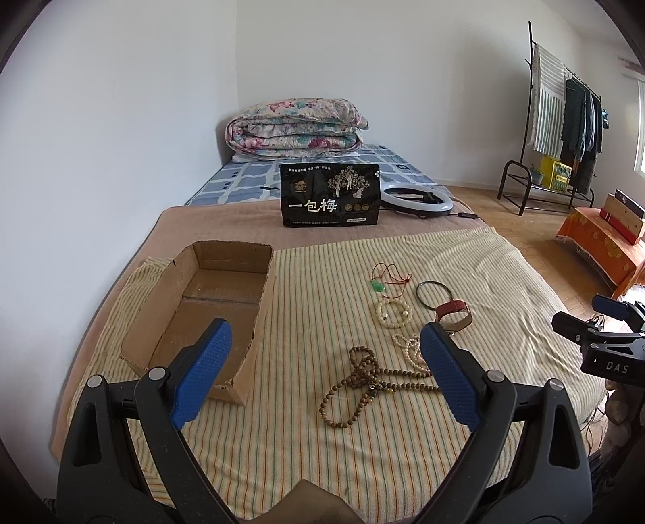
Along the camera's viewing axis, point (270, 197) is 771 mm out.
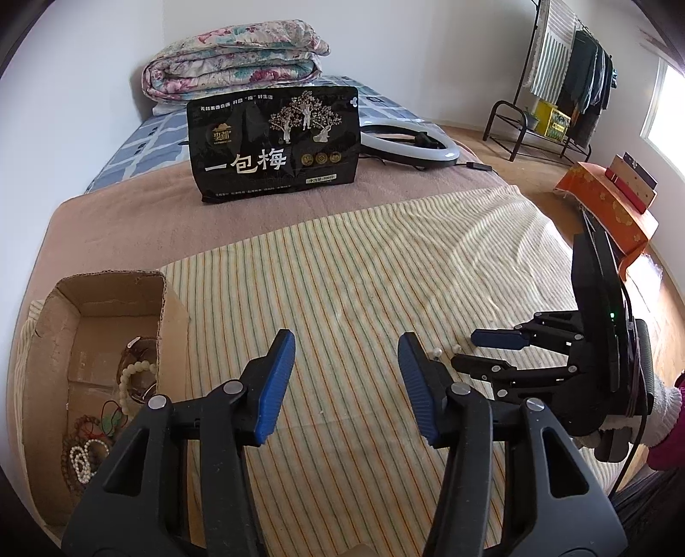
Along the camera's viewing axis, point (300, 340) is 220 mm out.
